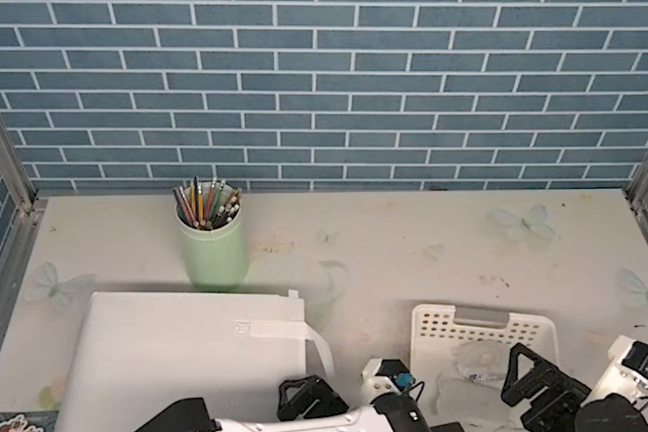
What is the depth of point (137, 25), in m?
1.00
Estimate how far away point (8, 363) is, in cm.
102.8
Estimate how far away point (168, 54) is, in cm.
104.7
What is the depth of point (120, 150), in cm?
120.5
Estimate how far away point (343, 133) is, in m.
1.17
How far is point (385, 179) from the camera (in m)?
1.26
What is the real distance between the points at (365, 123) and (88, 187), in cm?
56.0
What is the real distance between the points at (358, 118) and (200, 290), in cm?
40.5
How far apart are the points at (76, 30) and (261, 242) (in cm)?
45.4
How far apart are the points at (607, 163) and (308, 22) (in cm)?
64.2
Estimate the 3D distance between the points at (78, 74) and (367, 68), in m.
0.47
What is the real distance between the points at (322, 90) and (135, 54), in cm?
31.2
